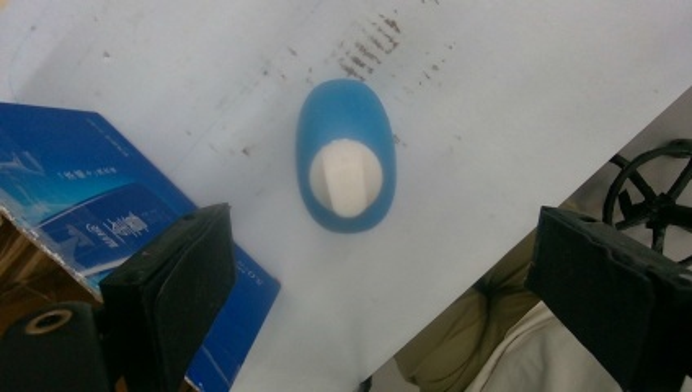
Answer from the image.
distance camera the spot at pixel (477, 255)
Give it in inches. about 14.3 inches
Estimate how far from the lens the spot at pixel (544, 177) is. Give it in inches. about 13.7 inches
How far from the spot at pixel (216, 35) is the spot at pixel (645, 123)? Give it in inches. about 16.5 inches
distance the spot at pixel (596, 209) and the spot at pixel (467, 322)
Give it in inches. about 29.6 inches
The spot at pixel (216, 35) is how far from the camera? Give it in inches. about 12.8 inches
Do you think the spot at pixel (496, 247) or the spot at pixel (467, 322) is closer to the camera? the spot at pixel (496, 247)
